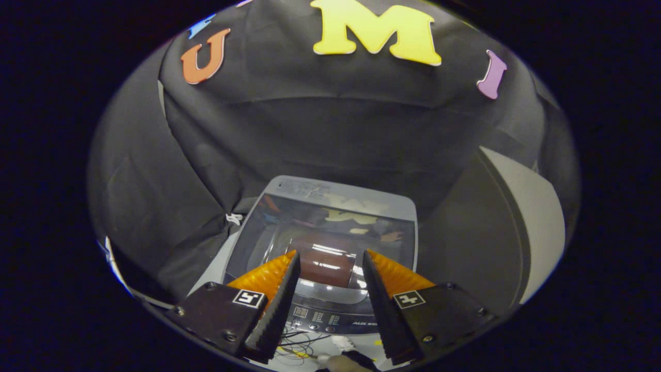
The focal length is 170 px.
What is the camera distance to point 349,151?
2.026ft

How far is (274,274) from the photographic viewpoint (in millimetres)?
103

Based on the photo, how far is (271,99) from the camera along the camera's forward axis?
45.0cm

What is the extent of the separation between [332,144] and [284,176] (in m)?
0.290

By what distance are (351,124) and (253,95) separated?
0.365 m

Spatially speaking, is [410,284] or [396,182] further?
[396,182]

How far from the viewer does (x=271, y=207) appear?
0.340 m

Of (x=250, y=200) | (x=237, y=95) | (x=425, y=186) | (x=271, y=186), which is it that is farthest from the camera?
(x=250, y=200)

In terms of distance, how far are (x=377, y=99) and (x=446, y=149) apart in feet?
1.161

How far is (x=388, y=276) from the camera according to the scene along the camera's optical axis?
4.00 inches

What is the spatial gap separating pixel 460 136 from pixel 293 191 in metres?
0.628

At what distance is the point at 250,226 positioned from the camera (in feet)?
0.978

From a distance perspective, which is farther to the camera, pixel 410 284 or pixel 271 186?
pixel 271 186

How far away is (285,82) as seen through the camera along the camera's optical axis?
1.299 ft

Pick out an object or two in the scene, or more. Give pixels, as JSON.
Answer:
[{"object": "washing machine", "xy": [330, 243]}, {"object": "reddish-brown cloth", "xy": [326, 266]}, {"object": "control panel", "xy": [330, 315]}]

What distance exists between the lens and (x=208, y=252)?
919 millimetres

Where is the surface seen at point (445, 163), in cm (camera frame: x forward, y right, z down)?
(59.3, 47.5, -12.2)

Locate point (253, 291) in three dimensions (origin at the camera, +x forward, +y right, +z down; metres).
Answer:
(0.076, -0.052, 0.075)
